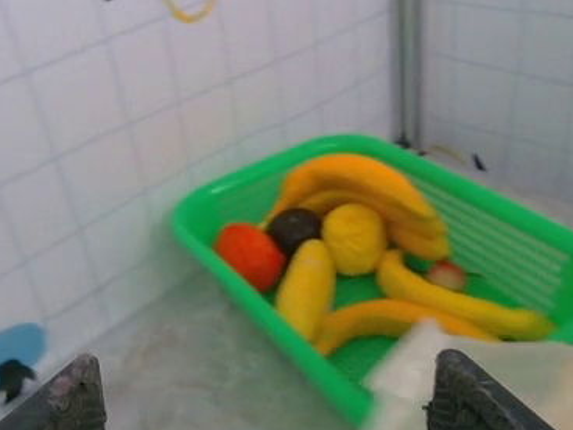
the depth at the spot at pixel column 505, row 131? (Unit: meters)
About 0.839 m.
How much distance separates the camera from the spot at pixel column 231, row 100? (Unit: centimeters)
The camera is 68.0 cm from the spot at pixel column 231, row 100.
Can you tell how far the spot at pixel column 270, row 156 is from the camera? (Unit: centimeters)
I'd say 70.7 cm.
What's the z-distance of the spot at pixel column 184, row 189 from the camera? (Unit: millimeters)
The spot at pixel column 184, row 189 sits about 674 mm away.
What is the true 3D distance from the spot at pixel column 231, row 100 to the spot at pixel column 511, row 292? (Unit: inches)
roughly 13.9 in
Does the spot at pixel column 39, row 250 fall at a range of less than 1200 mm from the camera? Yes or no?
Yes.
